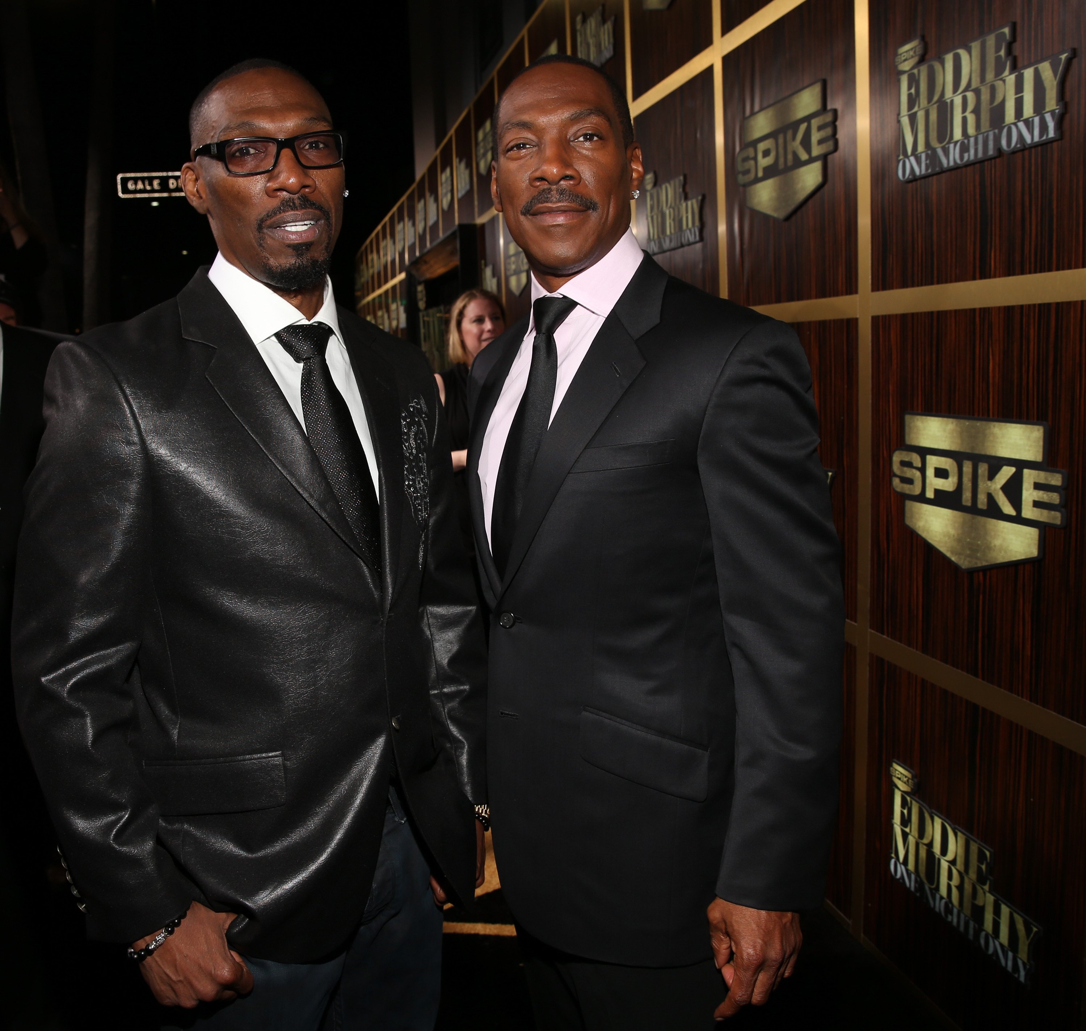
> So how far away from us is the suit lapel at (591, 401) in this picture?
~111.2 cm
> Could you tell me how far apart the suit lapel at (591, 401) and the black silk tie at (527, 427) really are?
~8.4 cm
> Quick check: how far is the spot at pixel (404, 779) from the man in black suit at (254, 615)?
~22.8 cm
> Depth to the black suit jacket at (664, 637), please.
~109.3 cm
